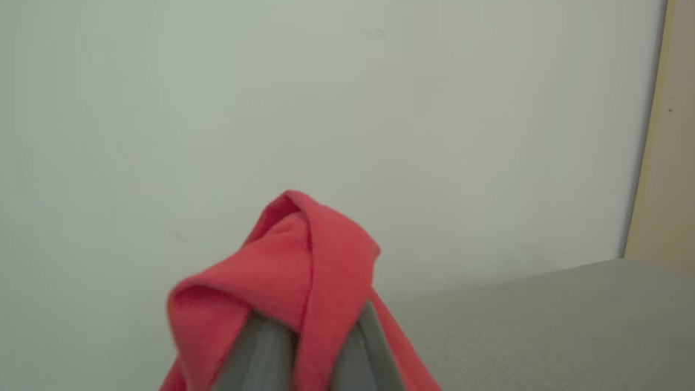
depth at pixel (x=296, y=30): 27.0 in
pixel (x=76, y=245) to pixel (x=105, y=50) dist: 13.4 in
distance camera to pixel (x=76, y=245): 23.5 in
